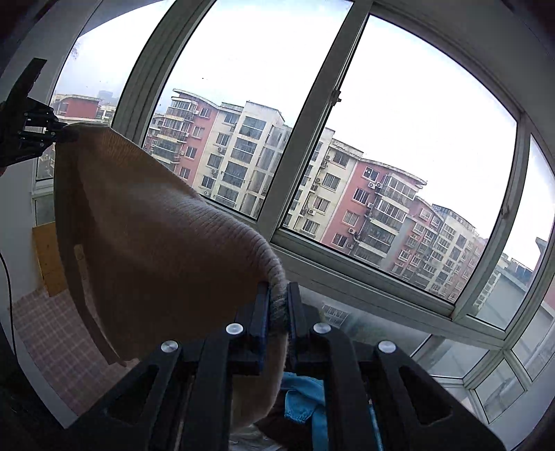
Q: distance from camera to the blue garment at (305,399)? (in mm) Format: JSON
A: {"estimate_mm": 428}
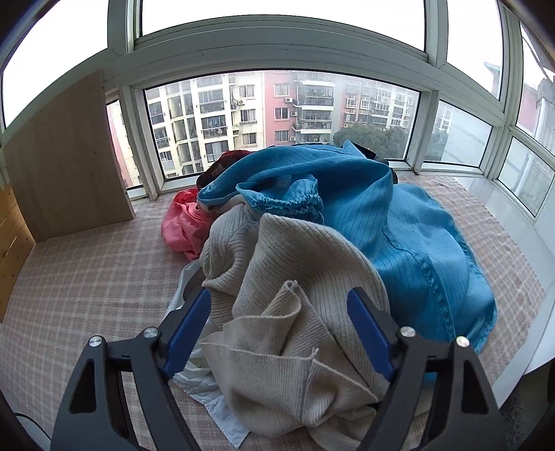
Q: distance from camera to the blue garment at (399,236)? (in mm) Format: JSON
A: {"estimate_mm": 189}
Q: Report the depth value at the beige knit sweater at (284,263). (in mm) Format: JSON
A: {"estimate_mm": 167}
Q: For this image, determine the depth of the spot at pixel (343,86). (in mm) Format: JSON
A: {"estimate_mm": 488}
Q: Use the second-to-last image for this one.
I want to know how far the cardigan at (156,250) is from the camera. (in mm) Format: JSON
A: {"estimate_mm": 141}
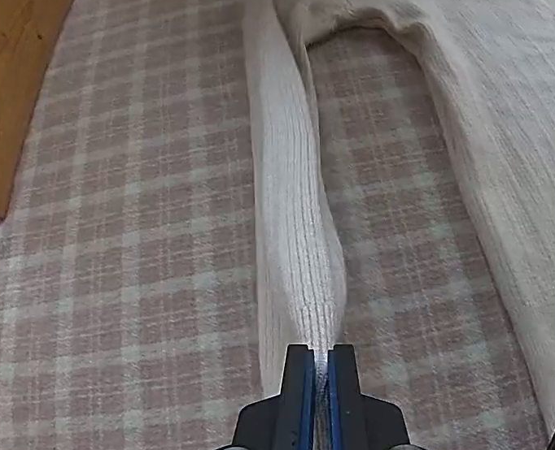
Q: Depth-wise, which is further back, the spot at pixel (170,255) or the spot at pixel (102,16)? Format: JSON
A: {"estimate": "spot at pixel (102,16)"}
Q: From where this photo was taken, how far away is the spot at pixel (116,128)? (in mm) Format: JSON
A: {"estimate_mm": 389}
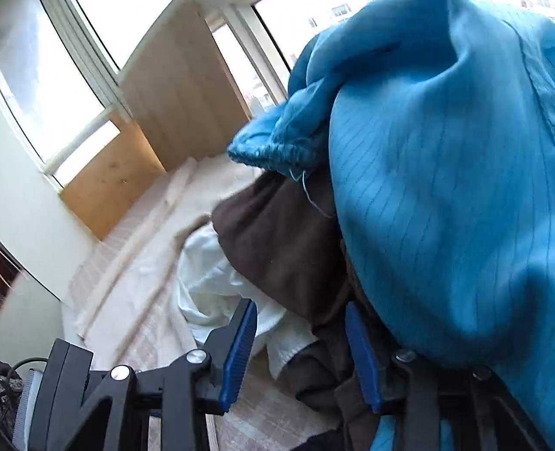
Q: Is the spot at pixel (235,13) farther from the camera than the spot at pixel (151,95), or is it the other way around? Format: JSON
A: {"estimate": "spot at pixel (151,95)"}
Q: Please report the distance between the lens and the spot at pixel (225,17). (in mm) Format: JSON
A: {"estimate_mm": 462}
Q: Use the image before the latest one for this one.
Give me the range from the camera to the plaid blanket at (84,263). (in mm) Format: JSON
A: {"estimate_mm": 331}
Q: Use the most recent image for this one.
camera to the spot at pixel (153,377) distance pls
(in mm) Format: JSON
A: {"estimate_mm": 67}
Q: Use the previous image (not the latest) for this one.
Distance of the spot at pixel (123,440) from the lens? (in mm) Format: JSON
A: {"estimate_mm": 270}
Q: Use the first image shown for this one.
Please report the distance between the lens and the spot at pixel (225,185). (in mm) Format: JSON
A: {"estimate_mm": 709}
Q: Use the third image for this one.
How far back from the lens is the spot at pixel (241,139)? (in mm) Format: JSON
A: {"estimate_mm": 365}
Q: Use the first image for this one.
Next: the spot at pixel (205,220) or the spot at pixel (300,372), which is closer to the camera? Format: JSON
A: {"estimate": "spot at pixel (300,372)"}
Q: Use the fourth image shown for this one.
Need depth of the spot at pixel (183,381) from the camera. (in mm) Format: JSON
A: {"estimate_mm": 62}
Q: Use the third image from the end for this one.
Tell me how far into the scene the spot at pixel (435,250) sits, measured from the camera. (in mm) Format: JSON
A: {"estimate_mm": 188}
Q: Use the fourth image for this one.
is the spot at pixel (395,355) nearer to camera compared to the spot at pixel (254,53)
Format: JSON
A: {"estimate": true}
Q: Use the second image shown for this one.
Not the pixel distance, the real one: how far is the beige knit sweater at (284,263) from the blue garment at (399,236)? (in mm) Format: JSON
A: {"estimate_mm": 119}
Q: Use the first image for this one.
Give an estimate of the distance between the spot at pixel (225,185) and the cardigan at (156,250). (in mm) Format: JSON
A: {"estimate_mm": 599}
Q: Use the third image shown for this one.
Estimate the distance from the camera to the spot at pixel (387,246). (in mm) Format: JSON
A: {"estimate_mm": 310}
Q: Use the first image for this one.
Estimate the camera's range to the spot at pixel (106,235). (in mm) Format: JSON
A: {"estimate_mm": 151}
